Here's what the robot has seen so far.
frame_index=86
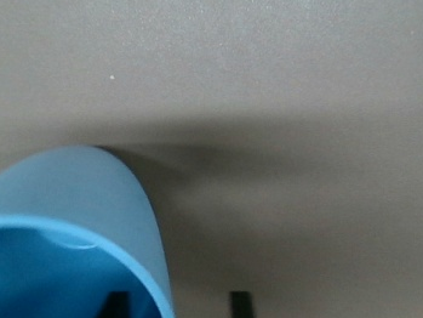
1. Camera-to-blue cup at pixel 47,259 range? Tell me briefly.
Roughly 20.7 centimeters.
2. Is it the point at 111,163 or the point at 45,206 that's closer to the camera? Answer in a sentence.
The nearer one is the point at 45,206.
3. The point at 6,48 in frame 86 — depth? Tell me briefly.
20.0 centimeters, roughly.
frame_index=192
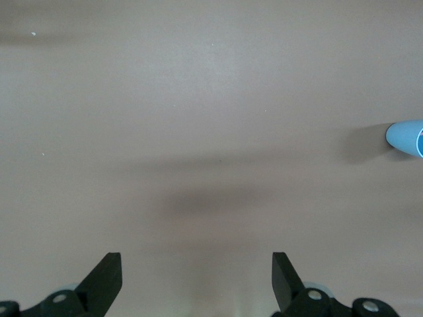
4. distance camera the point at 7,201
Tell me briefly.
About 59.3 centimeters.
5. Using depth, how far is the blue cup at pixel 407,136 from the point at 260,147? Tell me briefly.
Approximately 28.9 centimeters.
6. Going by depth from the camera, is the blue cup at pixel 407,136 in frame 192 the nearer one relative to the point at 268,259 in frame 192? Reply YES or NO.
YES
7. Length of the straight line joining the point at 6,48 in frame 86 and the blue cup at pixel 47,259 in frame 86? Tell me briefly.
9.4 centimeters
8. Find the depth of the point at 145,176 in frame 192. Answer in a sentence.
It's roughly 58.4 centimeters from the lens.
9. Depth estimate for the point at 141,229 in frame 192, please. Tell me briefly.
61.8 centimeters from the camera.
